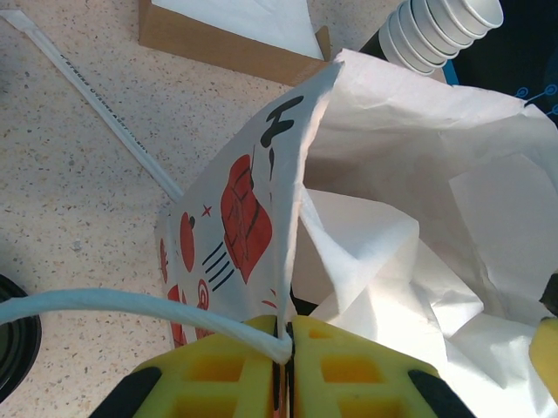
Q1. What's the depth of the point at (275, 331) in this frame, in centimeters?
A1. 8.1 cm

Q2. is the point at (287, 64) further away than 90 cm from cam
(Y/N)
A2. N

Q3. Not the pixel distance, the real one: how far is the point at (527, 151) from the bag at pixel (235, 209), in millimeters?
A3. 137 mm

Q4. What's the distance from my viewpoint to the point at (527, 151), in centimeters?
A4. 15.6 cm

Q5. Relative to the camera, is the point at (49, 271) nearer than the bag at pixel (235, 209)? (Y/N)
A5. N

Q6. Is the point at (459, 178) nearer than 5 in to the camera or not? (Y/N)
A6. N

